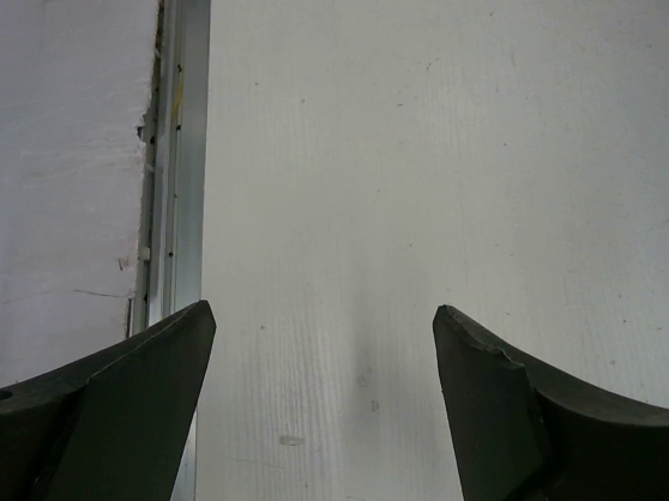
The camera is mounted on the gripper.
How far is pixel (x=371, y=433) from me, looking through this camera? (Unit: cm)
Roughly 25.8 centimetres.
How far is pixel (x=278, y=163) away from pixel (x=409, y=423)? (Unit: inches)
Roughly 7.1 inches.
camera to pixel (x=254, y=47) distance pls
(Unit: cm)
Roughly 34.1 centimetres.
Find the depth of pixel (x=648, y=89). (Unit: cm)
Roughly 28.4 centimetres.
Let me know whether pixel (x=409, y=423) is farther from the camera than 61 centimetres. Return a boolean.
False
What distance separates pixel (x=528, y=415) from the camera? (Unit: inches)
Roughly 3.0 inches.
